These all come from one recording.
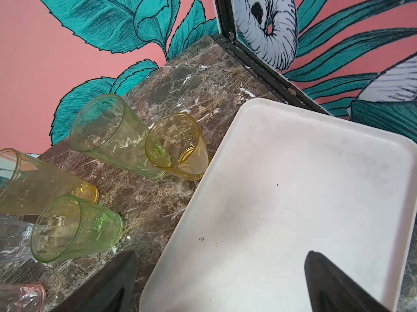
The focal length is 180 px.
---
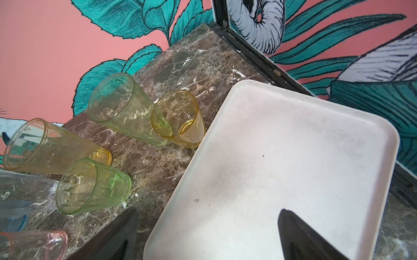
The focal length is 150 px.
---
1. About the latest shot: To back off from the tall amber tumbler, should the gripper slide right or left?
right
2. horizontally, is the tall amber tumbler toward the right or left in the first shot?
left
